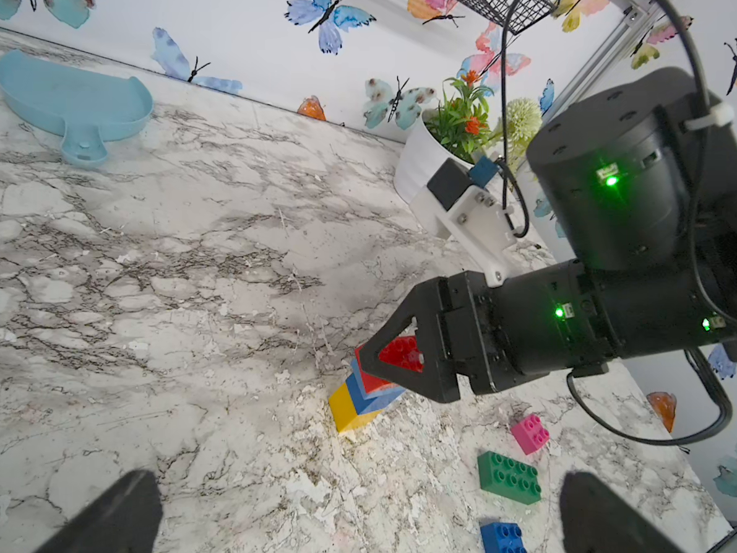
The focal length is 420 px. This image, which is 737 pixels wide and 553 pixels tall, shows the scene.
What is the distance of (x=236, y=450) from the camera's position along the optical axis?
1.119 ft

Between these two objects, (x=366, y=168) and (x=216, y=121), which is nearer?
(x=216, y=121)

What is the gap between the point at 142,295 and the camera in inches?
14.67

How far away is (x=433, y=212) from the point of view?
0.281 m

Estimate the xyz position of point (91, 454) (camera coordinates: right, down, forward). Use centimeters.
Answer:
(-19.5, 11.6, 29.2)

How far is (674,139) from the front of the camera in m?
0.149

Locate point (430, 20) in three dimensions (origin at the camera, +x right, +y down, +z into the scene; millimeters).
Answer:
(104, -407, 687)

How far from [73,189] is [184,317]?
0.555 feet

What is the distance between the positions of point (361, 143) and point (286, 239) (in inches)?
11.79

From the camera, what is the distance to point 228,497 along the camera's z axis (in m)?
0.320

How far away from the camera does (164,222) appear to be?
428 millimetres

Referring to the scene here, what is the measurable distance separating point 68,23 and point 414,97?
0.555m

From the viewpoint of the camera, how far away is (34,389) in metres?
0.295

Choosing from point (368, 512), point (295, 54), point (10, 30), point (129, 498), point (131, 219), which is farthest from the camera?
point (295, 54)

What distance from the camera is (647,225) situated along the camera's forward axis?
165mm

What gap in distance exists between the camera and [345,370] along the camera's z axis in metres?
0.436

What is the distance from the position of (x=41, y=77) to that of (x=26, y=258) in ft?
0.797

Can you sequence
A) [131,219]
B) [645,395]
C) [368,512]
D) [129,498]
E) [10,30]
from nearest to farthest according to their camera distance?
[129,498] → [368,512] → [131,219] → [10,30] → [645,395]

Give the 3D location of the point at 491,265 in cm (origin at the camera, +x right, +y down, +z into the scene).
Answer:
(7.3, -0.6, 25.2)

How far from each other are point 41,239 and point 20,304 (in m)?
0.063

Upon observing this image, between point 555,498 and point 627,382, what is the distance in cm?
31.1

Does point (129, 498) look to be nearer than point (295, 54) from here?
Yes

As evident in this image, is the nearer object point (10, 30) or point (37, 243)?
point (37, 243)
